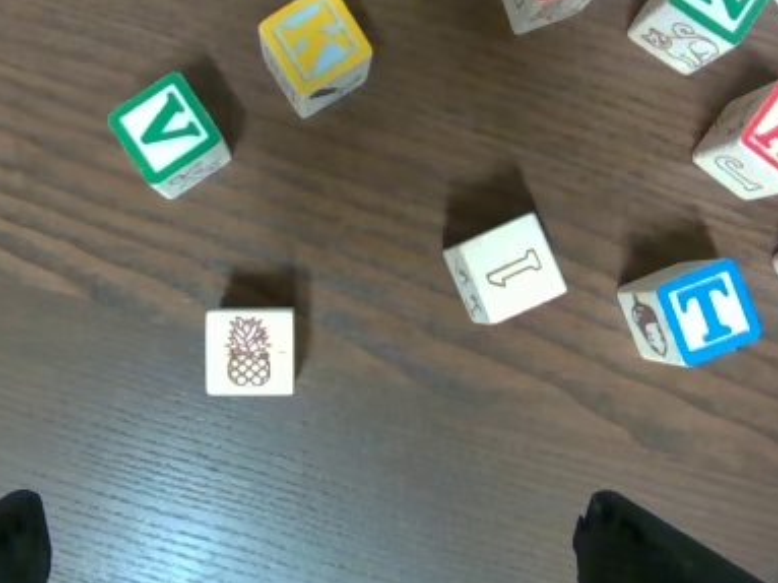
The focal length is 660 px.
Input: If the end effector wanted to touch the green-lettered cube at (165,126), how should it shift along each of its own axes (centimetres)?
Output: left by 4.8 centimetres, up by 2.6 centimetres, forward by 16.0 centimetres
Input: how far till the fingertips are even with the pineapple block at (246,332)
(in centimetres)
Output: about 12.9 centimetres
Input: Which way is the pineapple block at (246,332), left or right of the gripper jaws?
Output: left
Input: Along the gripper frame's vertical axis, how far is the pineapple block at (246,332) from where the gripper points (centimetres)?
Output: down by 3.8 centimetres
